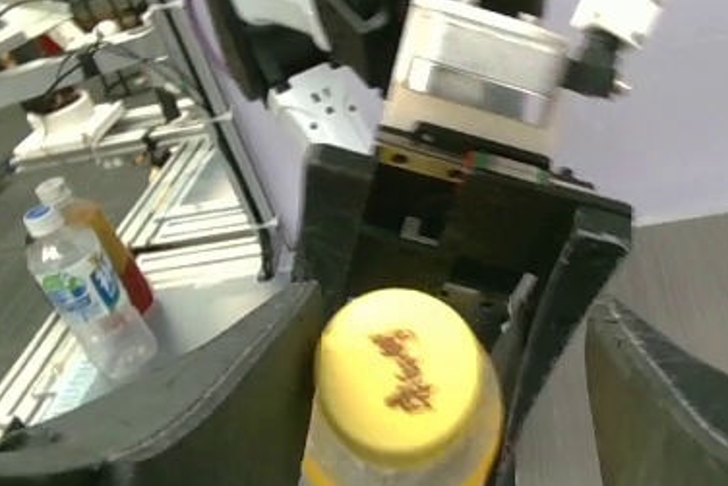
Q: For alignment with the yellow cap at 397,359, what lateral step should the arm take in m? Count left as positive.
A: 0.009
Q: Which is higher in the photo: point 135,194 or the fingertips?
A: point 135,194
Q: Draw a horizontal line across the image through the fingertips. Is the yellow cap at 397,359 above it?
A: no
